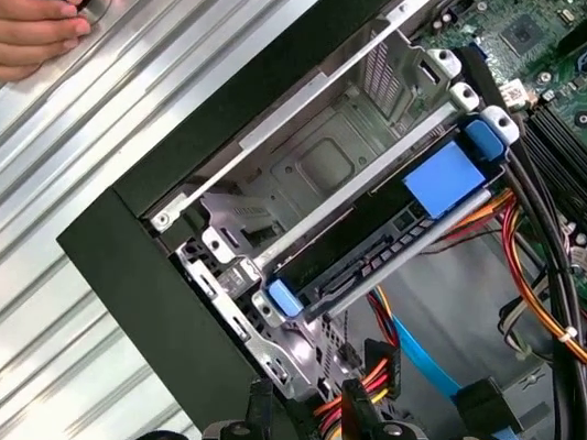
[request] If I'm looking through this camera, how far away is the spot at (565, 282)?
[reply] 24.7 cm
[request] In this photo, does the spot at (326, 227) lie less than 8 cm from the point the shot was taken from?
[reply] no
[request] Please tell me the depth of the spot at (513, 70) as seen from the camera.
[reply] 30.5 cm
[request] The spot at (521, 229) or the spot at (388, 25), which one's closer?
[reply] the spot at (388, 25)
